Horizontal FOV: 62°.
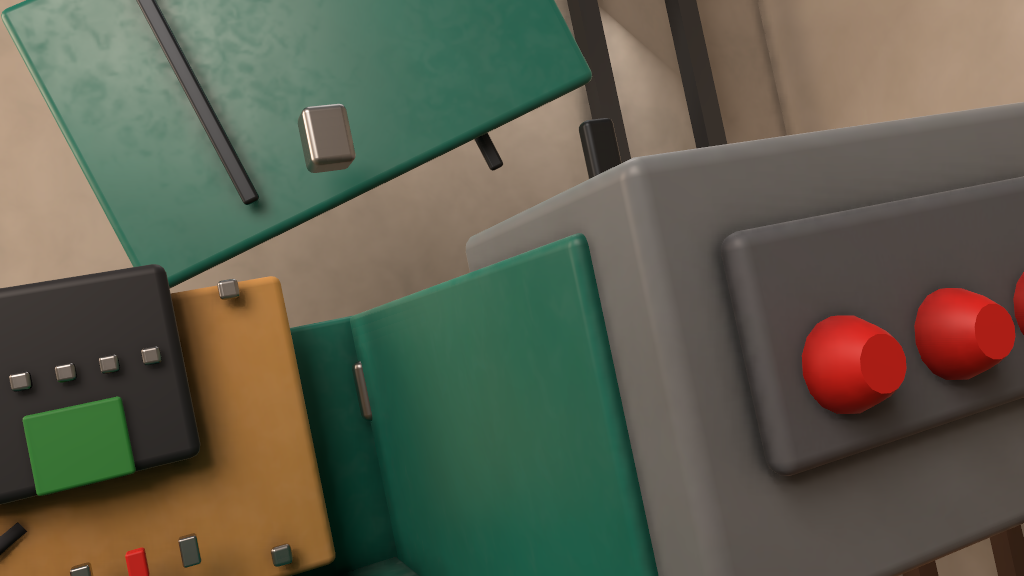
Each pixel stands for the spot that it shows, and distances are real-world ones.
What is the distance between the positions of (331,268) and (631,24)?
3.756ft

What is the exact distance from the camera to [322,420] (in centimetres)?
109.1

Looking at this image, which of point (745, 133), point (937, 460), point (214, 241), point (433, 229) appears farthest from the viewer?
point (745, 133)

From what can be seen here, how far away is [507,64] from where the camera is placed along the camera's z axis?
1.364 m

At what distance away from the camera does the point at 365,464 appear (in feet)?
3.625

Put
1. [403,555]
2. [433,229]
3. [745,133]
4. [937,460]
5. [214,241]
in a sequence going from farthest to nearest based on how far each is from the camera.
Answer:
[745,133] > [433,229] > [214,241] > [403,555] > [937,460]

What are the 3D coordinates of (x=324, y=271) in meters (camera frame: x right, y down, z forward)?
(-0.461, -0.041, 2.087)

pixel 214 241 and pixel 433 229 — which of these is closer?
pixel 214 241

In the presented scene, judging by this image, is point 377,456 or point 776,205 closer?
point 776,205

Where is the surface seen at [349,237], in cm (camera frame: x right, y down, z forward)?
(-40.6, -12.6, 211.8)

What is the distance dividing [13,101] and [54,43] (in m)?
0.746

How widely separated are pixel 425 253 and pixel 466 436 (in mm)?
1474

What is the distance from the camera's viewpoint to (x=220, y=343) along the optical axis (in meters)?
0.951

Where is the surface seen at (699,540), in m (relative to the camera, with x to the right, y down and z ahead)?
(0.097, 0.131, 0.440)

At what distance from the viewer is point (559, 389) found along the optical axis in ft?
1.774

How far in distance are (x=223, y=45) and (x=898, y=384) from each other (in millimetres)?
1158

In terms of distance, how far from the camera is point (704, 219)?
45.0 centimetres

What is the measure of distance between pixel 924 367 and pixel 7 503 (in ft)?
2.806

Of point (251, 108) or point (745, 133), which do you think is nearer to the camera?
point (251, 108)

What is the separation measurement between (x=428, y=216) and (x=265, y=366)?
49.79 inches

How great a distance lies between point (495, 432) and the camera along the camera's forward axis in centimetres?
66.8

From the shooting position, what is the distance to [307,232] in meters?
2.081

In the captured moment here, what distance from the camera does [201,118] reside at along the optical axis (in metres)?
1.255
